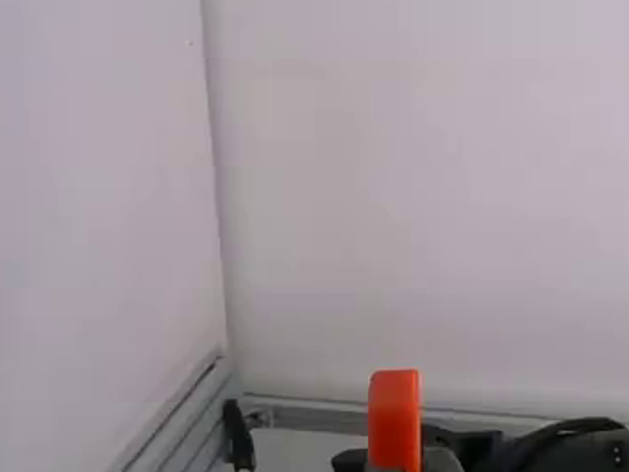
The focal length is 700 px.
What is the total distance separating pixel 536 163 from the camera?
2.767ft

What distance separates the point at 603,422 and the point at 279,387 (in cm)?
78.6

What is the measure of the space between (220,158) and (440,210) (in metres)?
0.302

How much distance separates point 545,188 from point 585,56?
6.56 inches

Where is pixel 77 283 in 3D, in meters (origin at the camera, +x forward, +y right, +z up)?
(0.682, -0.217, -0.044)

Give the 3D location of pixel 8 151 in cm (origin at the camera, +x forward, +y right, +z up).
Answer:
(58.5, -23.9, 6.7)

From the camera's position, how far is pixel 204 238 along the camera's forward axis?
3.104ft

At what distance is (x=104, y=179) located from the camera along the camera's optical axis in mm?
719

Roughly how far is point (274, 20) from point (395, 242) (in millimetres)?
321

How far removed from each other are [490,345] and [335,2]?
19.34 inches

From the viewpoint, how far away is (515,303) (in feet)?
2.965

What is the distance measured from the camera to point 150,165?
806 millimetres

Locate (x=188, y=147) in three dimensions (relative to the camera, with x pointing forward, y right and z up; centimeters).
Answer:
(89.5, -15.3, 11.0)

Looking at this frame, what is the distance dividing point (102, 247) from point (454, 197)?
1.391 feet

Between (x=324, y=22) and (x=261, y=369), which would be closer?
(x=324, y=22)

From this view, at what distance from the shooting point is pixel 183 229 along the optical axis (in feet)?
2.908

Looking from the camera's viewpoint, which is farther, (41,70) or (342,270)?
(342,270)

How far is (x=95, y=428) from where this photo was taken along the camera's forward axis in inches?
28.24

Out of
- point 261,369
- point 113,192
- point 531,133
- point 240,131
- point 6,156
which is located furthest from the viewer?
point 261,369

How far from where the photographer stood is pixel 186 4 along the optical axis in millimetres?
870

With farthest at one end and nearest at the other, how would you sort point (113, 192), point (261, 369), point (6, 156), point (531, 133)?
point (261, 369) → point (531, 133) → point (113, 192) → point (6, 156)

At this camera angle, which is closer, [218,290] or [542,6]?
[542,6]

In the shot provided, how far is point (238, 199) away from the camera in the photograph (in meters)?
0.969
